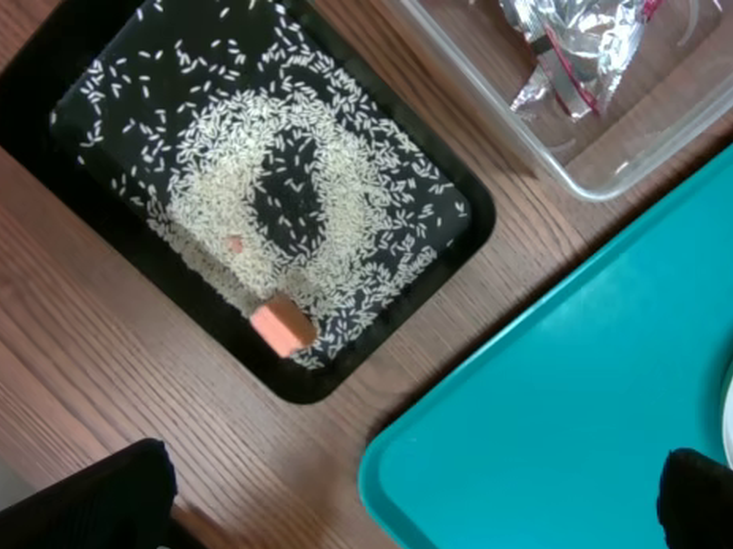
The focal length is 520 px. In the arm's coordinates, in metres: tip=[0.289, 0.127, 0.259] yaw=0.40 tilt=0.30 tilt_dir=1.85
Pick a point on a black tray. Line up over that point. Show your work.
Black tray: at (84, 24)
Going straight down, the gripper lands at: (403, 274)
Error right in the picture ≈ -0.191 m
Error up in the picture ≈ 0.154 m
Picture right, in the arm's axes = (cos(yaw), sin(yaw)) = (cos(0.40), sin(0.40)) = (0.921, 0.389)
Picture up, in the arm's axes = (-sin(yaw), cos(yaw)) = (-0.389, 0.921)
Move = error right × picture right + error up × picture up = -0.191 × (0.921, 0.389) + 0.154 × (-0.389, 0.921) = (-0.236, 0.068) m
New position = tip + move = (0.289, 0.127) + (-0.236, 0.068) = (0.053, 0.195) m
Length of the move = √((-0.236)² + 0.068²) = 0.246 m
Lined up to begin with (within 0.02 m)? 0.246 ≥ 0.02, so no
